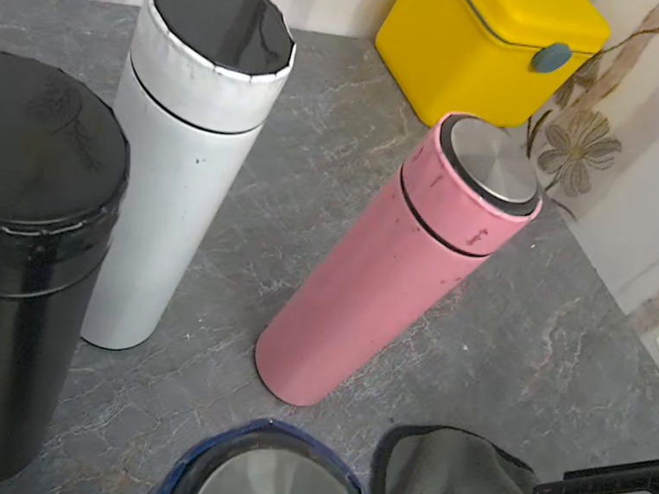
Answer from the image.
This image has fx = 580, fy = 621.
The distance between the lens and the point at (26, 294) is 6.4 in.
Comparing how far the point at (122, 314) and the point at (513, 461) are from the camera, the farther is the point at (513, 461).
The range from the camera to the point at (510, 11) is 24.3 in.
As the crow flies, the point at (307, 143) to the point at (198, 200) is 13.0 in.
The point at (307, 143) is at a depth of 23.0 in.
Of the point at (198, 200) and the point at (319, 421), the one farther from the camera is the point at (319, 421).
